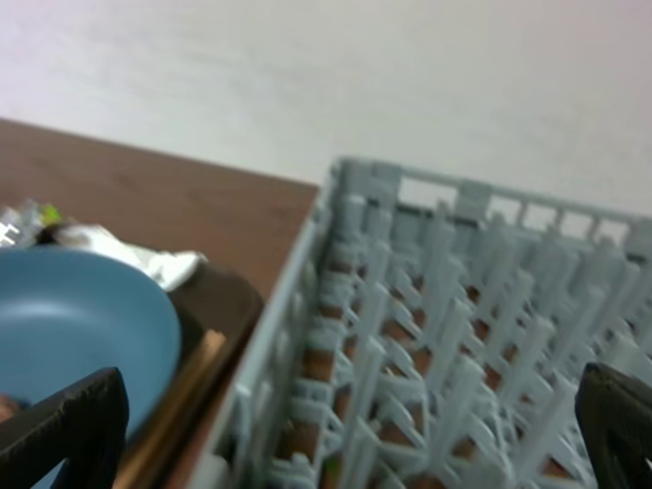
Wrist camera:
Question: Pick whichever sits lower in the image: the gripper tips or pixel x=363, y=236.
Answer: The gripper tips

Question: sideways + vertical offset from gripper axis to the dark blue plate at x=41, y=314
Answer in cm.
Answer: Left: 22.1 cm, down: 10.3 cm

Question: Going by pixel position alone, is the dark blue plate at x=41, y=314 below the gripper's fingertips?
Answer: No

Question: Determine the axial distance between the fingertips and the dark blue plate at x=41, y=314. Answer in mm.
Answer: 185 mm

